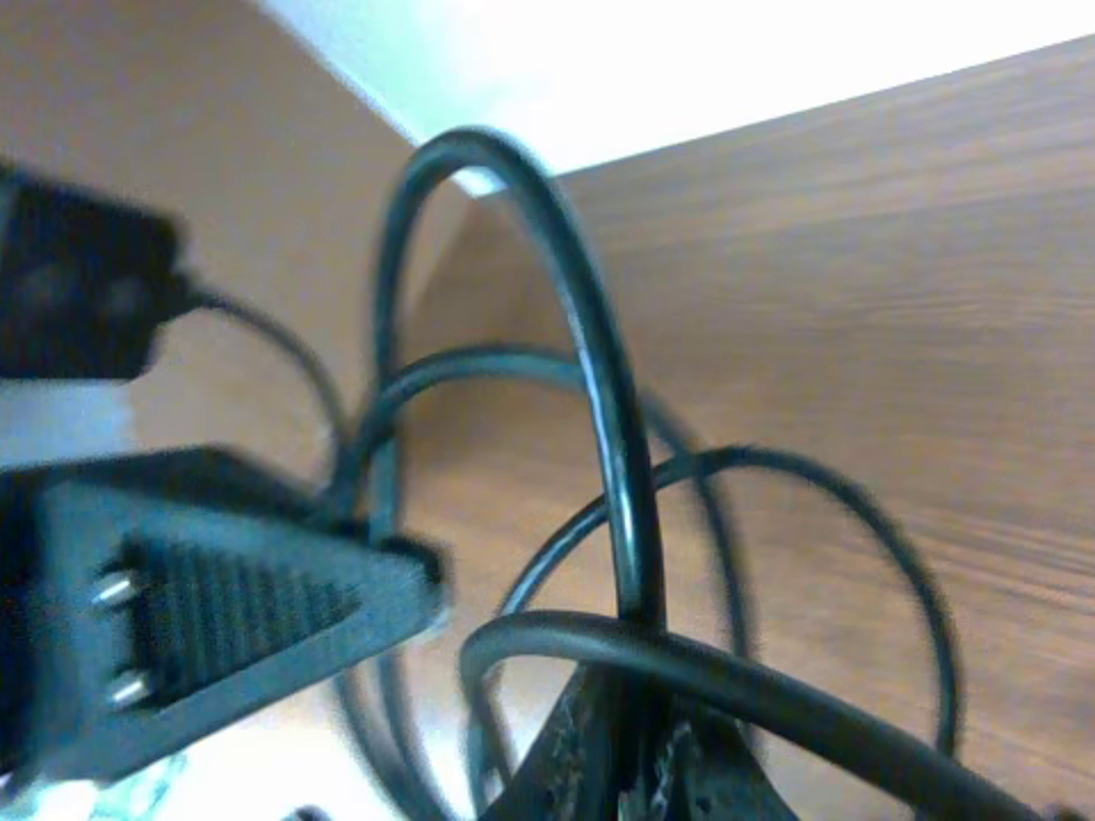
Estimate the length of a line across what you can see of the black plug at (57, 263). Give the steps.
Physical size ≈ 4.2 cm
Opposite edges: (55, 378), (59, 184)
Size in pixels = √((59 - 55)² + (378 - 184)²) = 194 px
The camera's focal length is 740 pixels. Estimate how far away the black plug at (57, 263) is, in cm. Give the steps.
Depth = focal length · physical size / size in pixels = 740 · 4.2 / 194 = 16.0 cm
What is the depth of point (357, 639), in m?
0.155
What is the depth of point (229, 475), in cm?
17.0
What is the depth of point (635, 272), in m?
0.743
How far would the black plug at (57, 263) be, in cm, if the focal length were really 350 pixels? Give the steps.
Depth = focal length · physical size / size in pixels = 350 · 4.2 / 194 = 7.6 cm
